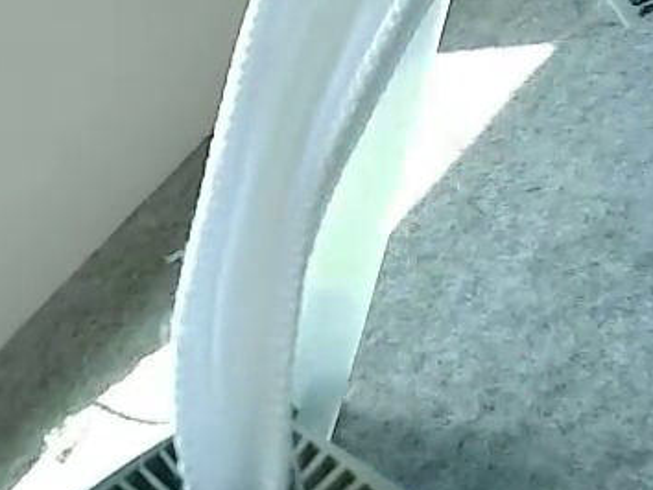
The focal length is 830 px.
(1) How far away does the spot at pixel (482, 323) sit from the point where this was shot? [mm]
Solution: 314mm
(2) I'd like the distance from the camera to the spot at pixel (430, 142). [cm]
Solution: 41.9cm
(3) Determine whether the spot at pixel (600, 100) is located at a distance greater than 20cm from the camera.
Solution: Yes
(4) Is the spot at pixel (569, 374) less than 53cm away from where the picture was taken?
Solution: Yes
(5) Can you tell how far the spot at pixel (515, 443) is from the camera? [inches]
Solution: 10.6in
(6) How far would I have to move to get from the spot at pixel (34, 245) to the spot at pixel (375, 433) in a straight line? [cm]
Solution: 28.7cm
